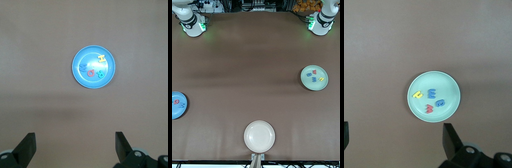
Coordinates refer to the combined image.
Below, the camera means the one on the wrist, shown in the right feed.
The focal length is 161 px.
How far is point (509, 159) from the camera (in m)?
0.093
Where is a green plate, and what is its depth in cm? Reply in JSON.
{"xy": [446, 83], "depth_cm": 61.9}
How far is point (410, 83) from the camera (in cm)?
62.5
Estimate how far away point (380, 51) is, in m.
0.611
